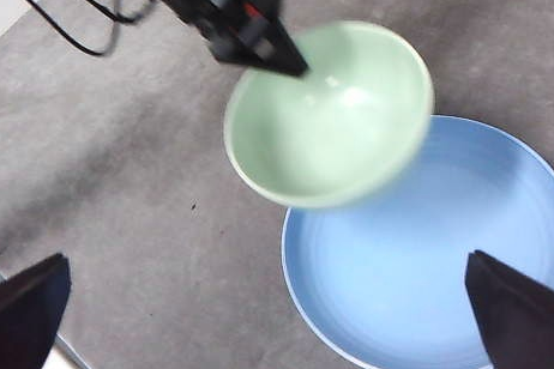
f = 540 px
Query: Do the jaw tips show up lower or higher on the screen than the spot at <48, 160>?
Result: Lower.
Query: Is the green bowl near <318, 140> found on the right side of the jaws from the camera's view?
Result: Yes.
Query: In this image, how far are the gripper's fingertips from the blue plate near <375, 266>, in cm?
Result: 28.9 centimeters.
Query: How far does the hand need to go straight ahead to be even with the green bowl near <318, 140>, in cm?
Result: 26.5 centimeters.
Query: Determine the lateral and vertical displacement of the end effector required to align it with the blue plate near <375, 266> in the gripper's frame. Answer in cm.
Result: Right by 7.9 centimeters, down by 15.7 centimeters.
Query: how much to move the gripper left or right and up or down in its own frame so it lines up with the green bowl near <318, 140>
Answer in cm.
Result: Right by 3.7 centimeters, down by 7.2 centimeters.
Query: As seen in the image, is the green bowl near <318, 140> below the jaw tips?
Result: No.
